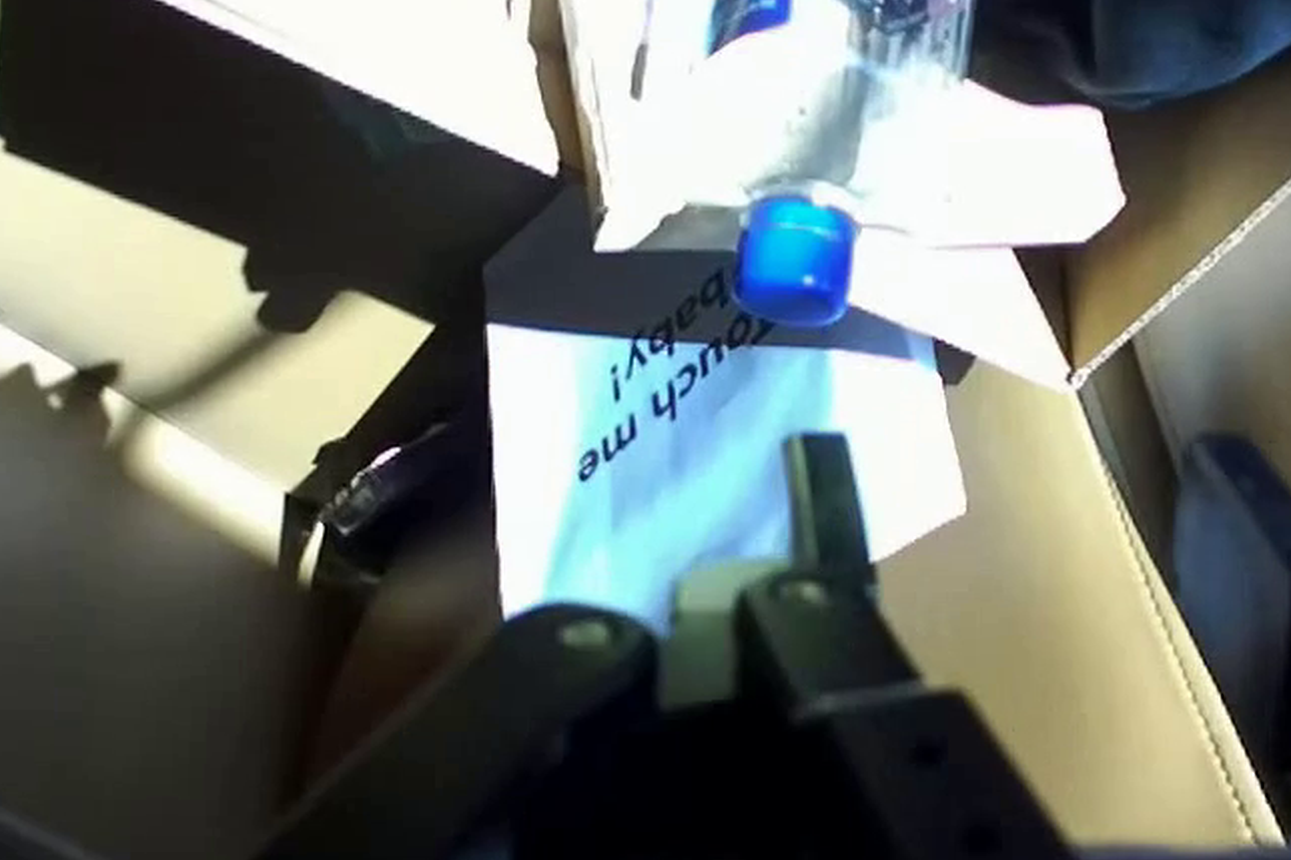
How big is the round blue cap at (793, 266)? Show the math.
True span ≈ 3.1 cm
Edge pixels: (786, 323), (803, 200)
Span in the image = √((803 − 786)² + (323 − 200)²) = 124 px
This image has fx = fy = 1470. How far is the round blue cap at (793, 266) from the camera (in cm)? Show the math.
Depth = focal length × true span ÷ span in the image = 1470 × 3.1 ÷ 124 = 36.8 cm
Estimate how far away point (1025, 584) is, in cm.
47.8
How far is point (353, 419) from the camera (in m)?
0.891
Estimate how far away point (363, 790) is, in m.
0.100
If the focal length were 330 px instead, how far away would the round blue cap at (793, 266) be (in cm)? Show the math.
Depth = focal length × true span ÷ span in the image = 330 × 3.1 ÷ 124 = 8.2 cm
